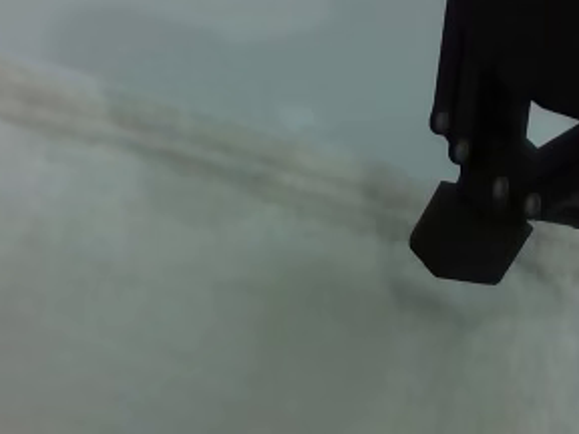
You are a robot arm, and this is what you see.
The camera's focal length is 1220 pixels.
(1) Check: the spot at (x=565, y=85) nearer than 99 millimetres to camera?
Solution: No.
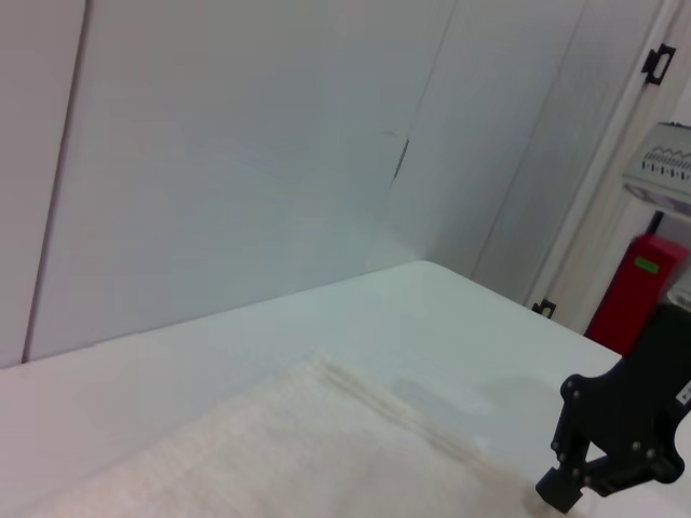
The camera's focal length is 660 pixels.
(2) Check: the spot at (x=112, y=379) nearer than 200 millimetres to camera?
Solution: No.
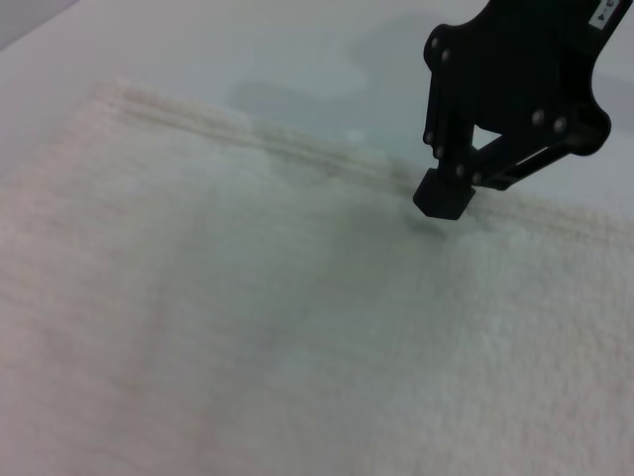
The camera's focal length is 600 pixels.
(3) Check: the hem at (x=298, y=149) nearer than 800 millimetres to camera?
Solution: Yes.
